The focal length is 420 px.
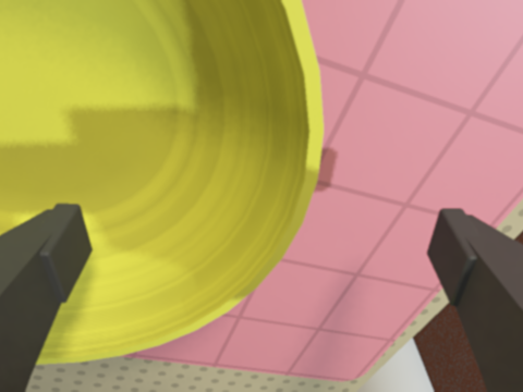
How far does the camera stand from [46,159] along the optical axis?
126 mm

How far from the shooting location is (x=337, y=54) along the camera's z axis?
0.116m

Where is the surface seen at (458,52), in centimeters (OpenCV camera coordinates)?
(5.6, -4.1, 11.9)

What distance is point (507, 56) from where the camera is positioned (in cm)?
12.0

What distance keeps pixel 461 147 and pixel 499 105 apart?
17 millimetres

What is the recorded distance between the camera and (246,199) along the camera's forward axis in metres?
0.118

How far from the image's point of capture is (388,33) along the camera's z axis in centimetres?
11.4

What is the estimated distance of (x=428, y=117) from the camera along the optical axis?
131 millimetres

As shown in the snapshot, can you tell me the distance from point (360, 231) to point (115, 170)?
89 millimetres

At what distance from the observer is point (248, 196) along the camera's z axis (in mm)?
117

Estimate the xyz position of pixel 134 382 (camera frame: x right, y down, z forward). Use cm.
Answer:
(-6.3, 9.3, 21.2)

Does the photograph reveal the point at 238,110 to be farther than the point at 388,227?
No

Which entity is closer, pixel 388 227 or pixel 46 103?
pixel 46 103

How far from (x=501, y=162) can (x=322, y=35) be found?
0.260ft

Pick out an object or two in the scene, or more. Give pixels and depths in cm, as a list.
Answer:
- bowl (127, 143): 12.5 cm

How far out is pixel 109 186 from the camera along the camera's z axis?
0.134 m

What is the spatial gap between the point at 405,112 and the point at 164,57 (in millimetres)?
72
